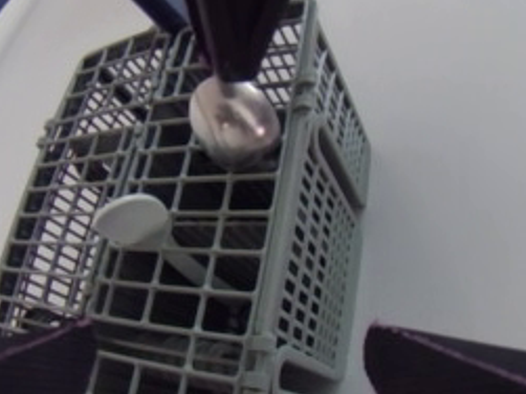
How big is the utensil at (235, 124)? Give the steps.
Physical size: about 3.2 cm
Edge pixels: (209, 77), (254, 158)
Apparent size = sqrt((254 - 209)^2 + (158 - 77)^2) = 93 px
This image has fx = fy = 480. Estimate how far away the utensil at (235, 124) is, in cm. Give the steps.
Distance from the camera = focal length * physical size / apparent size = 480 * 3.2 / 93 = 16.5 cm
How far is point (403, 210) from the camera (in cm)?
26.1
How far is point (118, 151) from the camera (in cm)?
20.7
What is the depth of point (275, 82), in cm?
18.5
